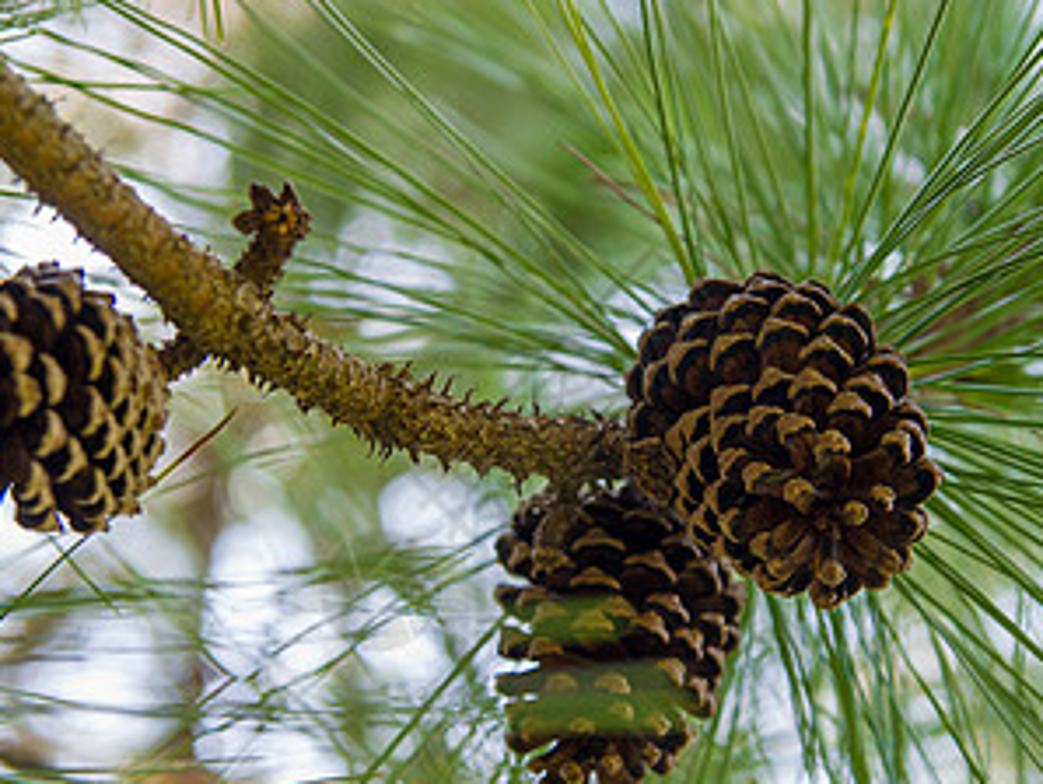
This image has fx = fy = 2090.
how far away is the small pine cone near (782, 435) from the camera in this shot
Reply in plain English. About 39.3 centimeters from the camera.
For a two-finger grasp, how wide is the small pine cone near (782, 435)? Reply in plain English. About 6.5 centimeters, judging by the image.
